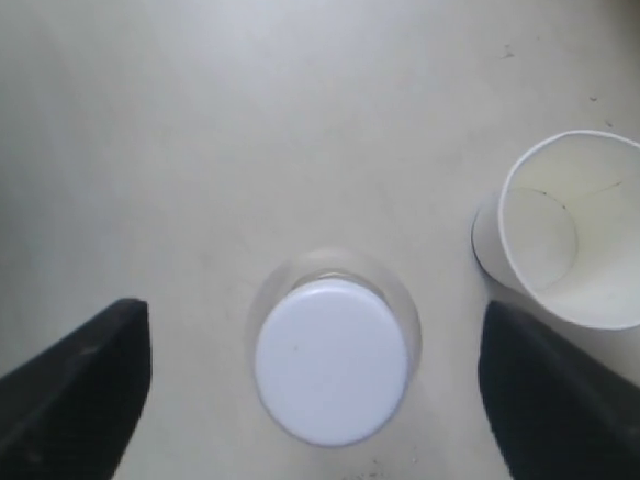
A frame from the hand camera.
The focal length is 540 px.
**Question:** Say whether the bottle at (327, 363) is less than 0.036 m from the pincer tips. Write 1 for yes and 0 for no.
**Answer:** 1

**Question:** Would a 0.3 m advance of the TCP along its approach vector fall short of the paper cup at (574, 233)? Write 1 for yes and 0 for no.
**Answer:** 0

**Question:** Quick one: lateral offset from the jaws to the paper cup at (574, 233)?
**Answer:** Right 0.135 m

